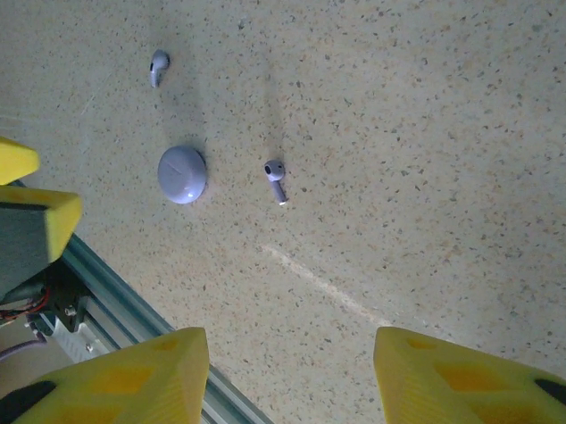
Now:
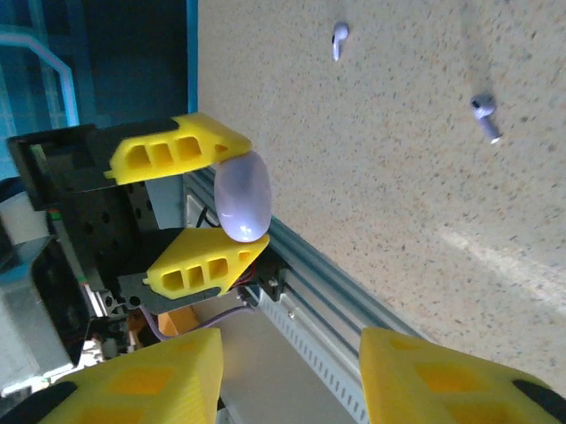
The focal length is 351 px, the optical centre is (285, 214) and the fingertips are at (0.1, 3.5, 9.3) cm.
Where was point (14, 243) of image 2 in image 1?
out of view
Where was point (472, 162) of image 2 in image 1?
[265, 218]
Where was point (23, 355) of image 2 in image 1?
out of view
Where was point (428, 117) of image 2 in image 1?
[233, 168]
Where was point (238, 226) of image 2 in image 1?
out of view
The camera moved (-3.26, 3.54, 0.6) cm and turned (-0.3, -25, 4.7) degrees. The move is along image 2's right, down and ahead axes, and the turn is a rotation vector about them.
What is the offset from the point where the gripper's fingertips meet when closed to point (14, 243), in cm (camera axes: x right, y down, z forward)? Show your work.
Match in image 1: out of view, so can't triangulate
Depth by eye: about 14.7 cm
Right of the camera: about -11.5 cm
Down from the camera: about 1.2 cm
Offset = (right, down, depth) - fingertips = (-11.5, 1.2, 14.7) - (0.1, 3.5, 9.3) = (-11.6, -2.3, 5.4) cm
Would the fingertips close on that exact spot? no
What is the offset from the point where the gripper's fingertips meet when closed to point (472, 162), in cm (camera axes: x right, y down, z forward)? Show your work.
Match in image 1: (265, 218)
Lens distortion: small
Without the rotation = (265, 218) rotated by (0.3, 25, -4.7) degrees = (425, 211)
Shift in y = 211 - 162 = 49 px
Pixels from centre = 211 - 214 = -3 px
Depth = (focal length * move down - pixels from centre * move ahead) / shift = (351 * 3.54 - (-3) * 0.6) / 49 = (1242.54 - (-1.8)) / 49 = 1244.34 / 49 = 25.4 cm
Right of the camera: about 13.8 cm
Down from the camera: about -3.7 cm
Offset = (right, down, depth) - fingertips = (13.8, -3.7, 25.4) - (0.1, 3.5, 9.3) = (13.7, -7.2, 16.1) cm
Would the fingertips close on that exact spot? no
